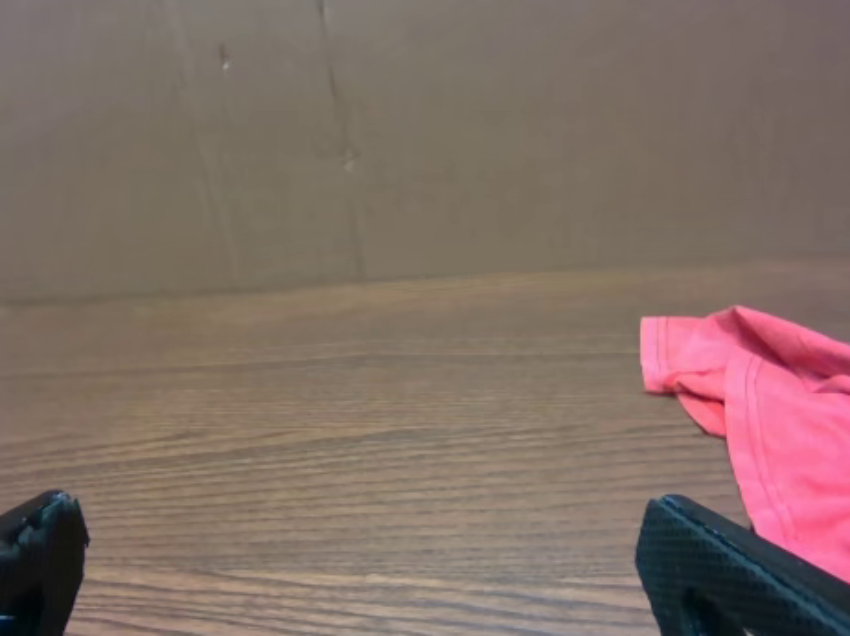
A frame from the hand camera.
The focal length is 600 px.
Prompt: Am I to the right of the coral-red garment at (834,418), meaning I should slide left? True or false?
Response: false

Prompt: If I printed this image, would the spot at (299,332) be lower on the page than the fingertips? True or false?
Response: False.

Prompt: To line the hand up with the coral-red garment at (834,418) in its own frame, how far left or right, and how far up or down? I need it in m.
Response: Move 0.268 m right and 0.127 m down.

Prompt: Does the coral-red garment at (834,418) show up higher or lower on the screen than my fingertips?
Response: The coral-red garment at (834,418) is higher in the photo.

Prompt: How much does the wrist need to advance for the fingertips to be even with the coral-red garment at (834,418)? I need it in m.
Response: Estimated 0.210 m.

